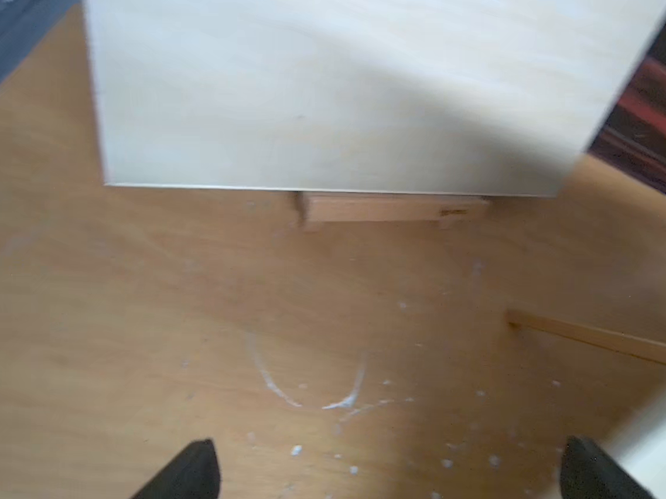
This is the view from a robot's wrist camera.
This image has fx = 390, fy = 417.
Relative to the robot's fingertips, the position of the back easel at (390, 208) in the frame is higher.
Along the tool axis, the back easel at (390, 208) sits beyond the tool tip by 0.264 meters.
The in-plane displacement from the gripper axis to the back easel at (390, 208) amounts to 0.009 meters right and 0.050 meters down.
